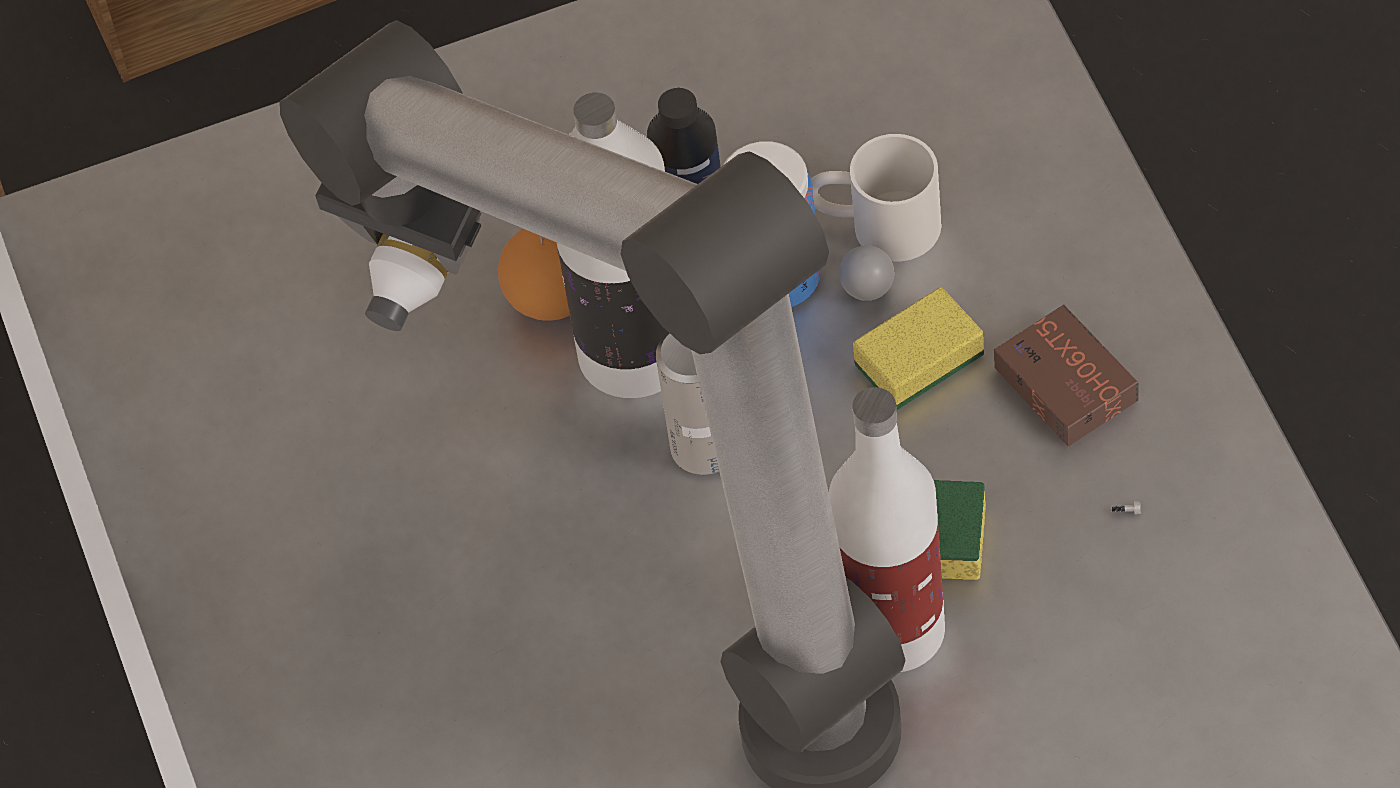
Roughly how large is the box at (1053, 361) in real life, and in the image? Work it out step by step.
Actual size: about 9.6 cm
Opposite edges: (1024, 330), (1108, 419)
Size in the image = sqrt((1108 - 1024)^2 + (419 - 330)^2) = 122 px
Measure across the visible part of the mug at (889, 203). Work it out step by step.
Actual size: about 9.5 cm
Opposite edges: (856, 152), (922, 254)
Size in the image = sqrt((922 - 856)^2 + (254 - 152)^2) = 121 px
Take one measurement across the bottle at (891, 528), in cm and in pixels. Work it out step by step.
Actual size: about 7.1 cm
Opposite edges: (838, 539), (937, 519)
Size in the image = sqrt((937 - 838)^2 + (539 - 519)^2) = 101 px
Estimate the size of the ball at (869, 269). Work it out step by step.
Actual size: about 4.2 cm
Opposite edges: (847, 292), (885, 254)
Size in the image = sqrt((885 - 847)^2 + (292 - 254)^2) = 54 px
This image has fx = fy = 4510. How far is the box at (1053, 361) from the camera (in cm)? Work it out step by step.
Distance from the camera = focal length * actual size / size in the image = 4510 * 9.6 / 122 = 354.9 cm
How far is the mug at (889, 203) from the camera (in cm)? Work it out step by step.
Distance from the camera = focal length * actual size / size in the image = 4510 * 9.5 / 121 = 354.1 cm
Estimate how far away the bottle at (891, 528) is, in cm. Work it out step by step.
Distance from the camera = focal length * actual size / size in the image = 4510 * 7.1 / 101 = 317.0 cm
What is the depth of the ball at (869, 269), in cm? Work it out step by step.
Distance from the camera = focal length * actual size / size in the image = 4510 * 4.2 / 54 = 350.8 cm
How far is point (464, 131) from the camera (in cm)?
300.4
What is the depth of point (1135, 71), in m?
4.388
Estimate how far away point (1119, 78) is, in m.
4.385
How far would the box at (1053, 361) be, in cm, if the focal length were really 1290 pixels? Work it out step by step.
Distance from the camera = focal length * actual size / size in the image = 1290 * 9.6 / 122 = 101.5 cm
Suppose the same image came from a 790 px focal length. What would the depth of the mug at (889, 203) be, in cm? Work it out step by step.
Distance from the camera = focal length * actual size / size in the image = 790 * 9.5 / 121 = 62.0 cm
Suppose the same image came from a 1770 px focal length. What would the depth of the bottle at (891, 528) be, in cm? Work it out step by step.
Distance from the camera = focal length * actual size / size in the image = 1770 * 7.1 / 101 = 124.4 cm
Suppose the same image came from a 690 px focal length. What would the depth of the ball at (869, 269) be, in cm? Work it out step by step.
Distance from the camera = focal length * actual size / size in the image = 690 * 4.2 / 54 = 53.7 cm
